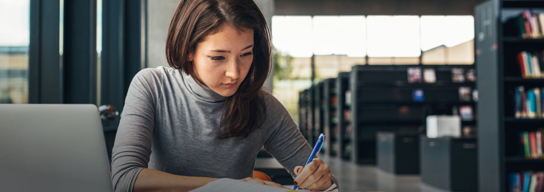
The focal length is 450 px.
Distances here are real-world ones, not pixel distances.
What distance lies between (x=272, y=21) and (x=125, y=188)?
3.63 meters

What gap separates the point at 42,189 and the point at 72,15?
7.00 ft

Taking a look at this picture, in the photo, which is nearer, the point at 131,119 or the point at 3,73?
the point at 131,119

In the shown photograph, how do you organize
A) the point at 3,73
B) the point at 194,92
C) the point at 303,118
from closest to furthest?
the point at 194,92 → the point at 3,73 → the point at 303,118

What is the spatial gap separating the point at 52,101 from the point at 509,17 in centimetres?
390

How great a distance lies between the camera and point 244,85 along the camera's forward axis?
116 centimetres

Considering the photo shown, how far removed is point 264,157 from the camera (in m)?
3.20

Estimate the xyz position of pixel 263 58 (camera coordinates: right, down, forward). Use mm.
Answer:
(-21, -97, 1171)

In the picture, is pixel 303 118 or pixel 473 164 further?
pixel 303 118

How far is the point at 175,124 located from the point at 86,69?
1.66 m

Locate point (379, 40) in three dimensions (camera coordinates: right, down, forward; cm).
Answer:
(356, -185, 1491)

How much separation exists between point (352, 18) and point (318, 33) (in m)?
1.21

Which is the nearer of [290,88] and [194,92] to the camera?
[194,92]

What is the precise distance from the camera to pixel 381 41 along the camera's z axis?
14930mm

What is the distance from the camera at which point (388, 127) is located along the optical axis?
874 cm

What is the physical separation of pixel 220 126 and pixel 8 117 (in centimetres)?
58

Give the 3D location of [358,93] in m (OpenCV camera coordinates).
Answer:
(1.63, -0.04, 8.50)

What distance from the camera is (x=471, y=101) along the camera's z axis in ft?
27.0

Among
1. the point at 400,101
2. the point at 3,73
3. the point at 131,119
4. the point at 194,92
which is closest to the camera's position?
the point at 131,119

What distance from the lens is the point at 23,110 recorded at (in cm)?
57

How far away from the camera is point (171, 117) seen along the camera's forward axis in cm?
110

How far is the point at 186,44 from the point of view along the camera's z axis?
103 centimetres

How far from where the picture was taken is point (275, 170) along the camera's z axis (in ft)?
6.26
